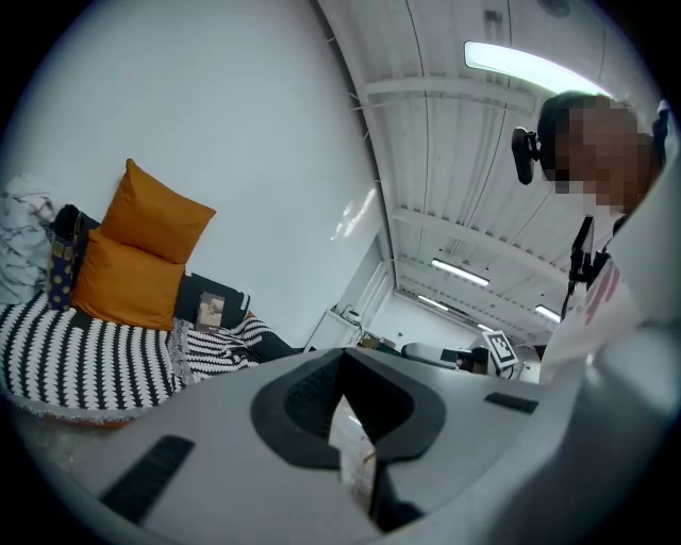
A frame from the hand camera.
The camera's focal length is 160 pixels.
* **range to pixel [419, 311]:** 455.2 centimeters
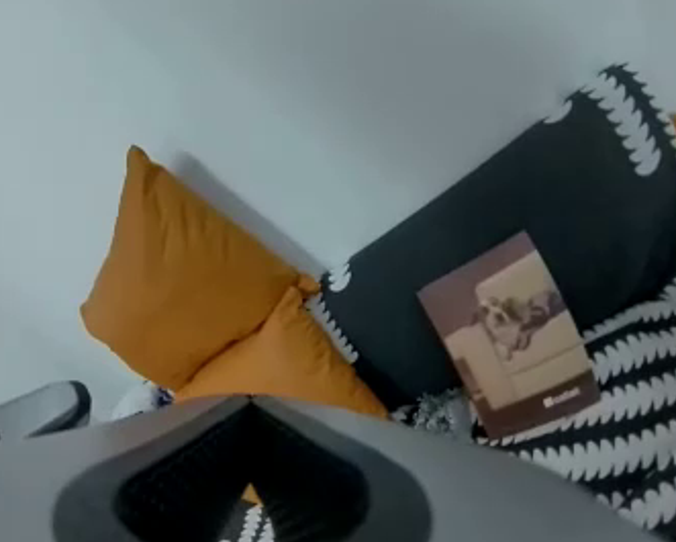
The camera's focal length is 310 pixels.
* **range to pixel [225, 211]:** 45.5 centimeters
